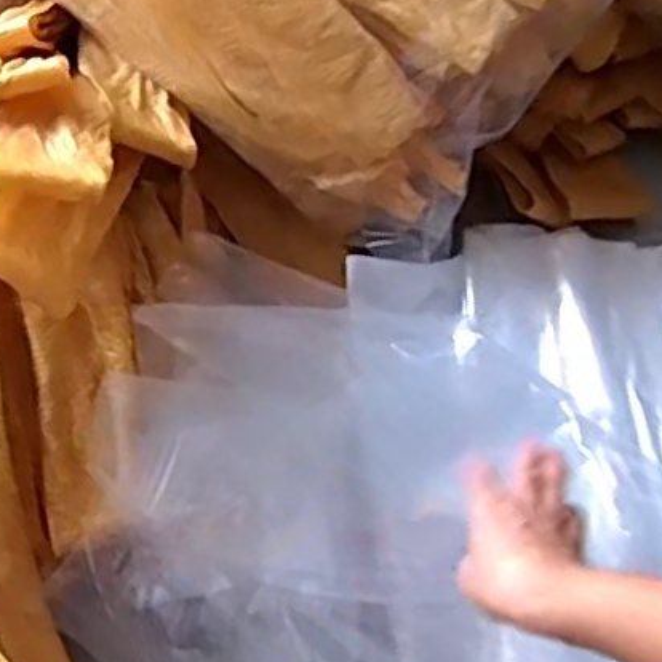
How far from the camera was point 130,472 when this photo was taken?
674 millimetres

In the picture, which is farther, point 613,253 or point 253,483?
point 613,253

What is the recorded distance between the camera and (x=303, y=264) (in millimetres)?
787

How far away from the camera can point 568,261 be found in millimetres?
854

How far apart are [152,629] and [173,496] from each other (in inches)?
3.29

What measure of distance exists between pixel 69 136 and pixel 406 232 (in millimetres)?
280

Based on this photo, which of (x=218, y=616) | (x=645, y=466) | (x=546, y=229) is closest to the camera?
(x=218, y=616)

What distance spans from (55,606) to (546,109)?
21.72 inches

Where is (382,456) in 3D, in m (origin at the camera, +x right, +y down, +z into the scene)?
(0.036, 0.089, 0.753)

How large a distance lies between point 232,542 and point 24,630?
0.146 metres

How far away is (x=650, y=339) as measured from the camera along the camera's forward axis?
33.22 inches

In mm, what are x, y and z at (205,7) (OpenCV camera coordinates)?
(-90, -235, 705)

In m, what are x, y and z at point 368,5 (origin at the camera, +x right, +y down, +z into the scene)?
(0.028, -0.233, 0.708)

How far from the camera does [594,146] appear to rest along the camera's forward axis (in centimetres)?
88.8

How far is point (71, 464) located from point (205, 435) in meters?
0.099

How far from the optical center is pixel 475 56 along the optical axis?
27.54 inches

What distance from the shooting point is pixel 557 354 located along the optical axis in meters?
0.812

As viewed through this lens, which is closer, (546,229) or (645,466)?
(645,466)

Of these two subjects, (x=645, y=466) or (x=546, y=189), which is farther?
(x=546, y=189)

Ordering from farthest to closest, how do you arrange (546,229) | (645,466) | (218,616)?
(546,229) > (645,466) > (218,616)

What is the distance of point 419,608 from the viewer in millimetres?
728

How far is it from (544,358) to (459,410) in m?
0.086

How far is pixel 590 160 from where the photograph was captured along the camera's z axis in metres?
0.888
